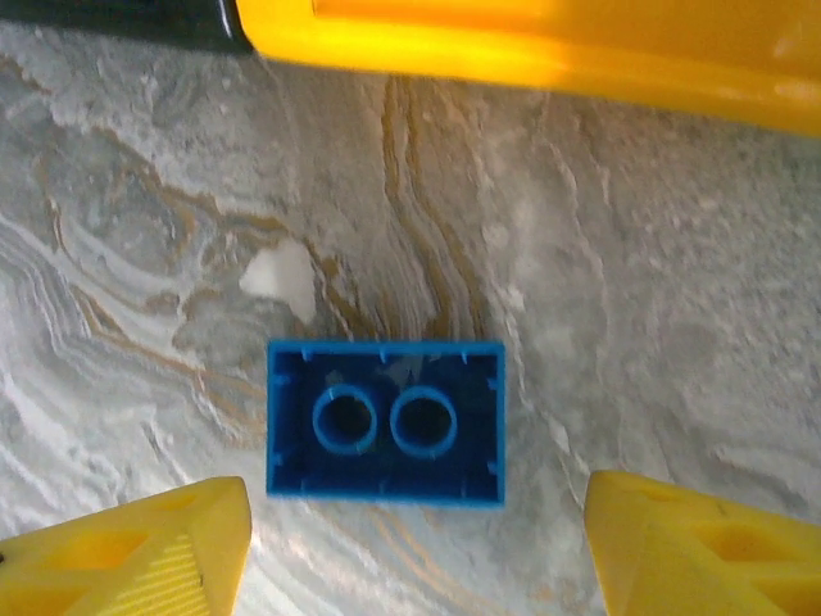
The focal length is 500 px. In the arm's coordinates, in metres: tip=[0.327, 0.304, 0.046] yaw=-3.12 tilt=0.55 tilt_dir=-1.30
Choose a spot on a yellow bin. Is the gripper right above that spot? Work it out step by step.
Yellow bin: pixel (727, 58)
Where the gripper would land: (421, 492)
Offset right in the picture ≈ 0.054 m
Offset up in the picture ≈ 0.073 m
Picture right, in the arm's axes = (cos(yaw), sin(yaw)) = (cos(-3.12), sin(-3.12)) = (-1.000, -0.022)
Picture up, in the arm's axes = (-sin(yaw), cos(yaw)) = (0.022, -1.000)
Move = offset right × picture right + offset up × picture up = 0.054 × (-1.000, -0.022) + 0.073 × (0.022, -1.000) = (-0.052, -0.074) m
New position = tip + move = (0.327, 0.304) + (-0.052, -0.074) = (0.275, 0.230) m
Distance to move = √((-0.052)² + (-0.074)²) = 0.090 m
Lined up (within 0.02 m)? 0.090 ≥ 0.02, so no
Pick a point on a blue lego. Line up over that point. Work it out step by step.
Blue lego: pixel (375, 420)
Where the gripper would land: (421, 492)
Offset right in the picture ≈ -0.009 m
Offset up in the picture ≈ 0.013 m
Picture right, in the arm's axes = (cos(yaw), sin(yaw)) = (cos(-3.12), sin(-3.12)) = (-1.000, -0.022)
Picture up, in the arm's axes = (-sin(yaw), cos(yaw)) = (0.022, -1.000)
Move = offset right × picture right + offset up × picture up = -0.009 × (-1.000, -0.022) + 0.013 × (0.022, -1.000) = (0.009, -0.013) m
New position = tip + move = (0.327, 0.304) + (0.009, -0.013) = (0.336, 0.291) m
Distance to move = √(0.009² + (-0.013)²) = 0.016 m
Lined up to begin with (within 0.02 m)? 0.016 < 0.02, so yes
